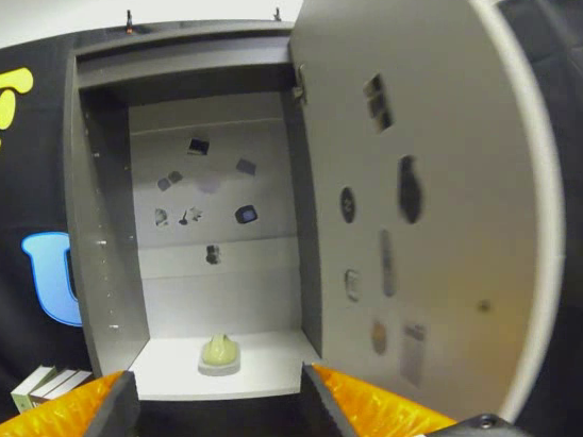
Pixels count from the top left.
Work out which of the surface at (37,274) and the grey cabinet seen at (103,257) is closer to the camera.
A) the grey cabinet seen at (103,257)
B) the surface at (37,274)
A
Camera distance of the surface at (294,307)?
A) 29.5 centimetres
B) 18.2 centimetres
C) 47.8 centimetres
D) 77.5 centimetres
D
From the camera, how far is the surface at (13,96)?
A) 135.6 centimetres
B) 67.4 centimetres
B
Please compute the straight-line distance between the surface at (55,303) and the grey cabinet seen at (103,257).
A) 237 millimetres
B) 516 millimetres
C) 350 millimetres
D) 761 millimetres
C
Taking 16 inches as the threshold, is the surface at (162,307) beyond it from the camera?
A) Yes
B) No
A
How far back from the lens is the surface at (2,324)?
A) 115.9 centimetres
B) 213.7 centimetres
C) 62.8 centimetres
C
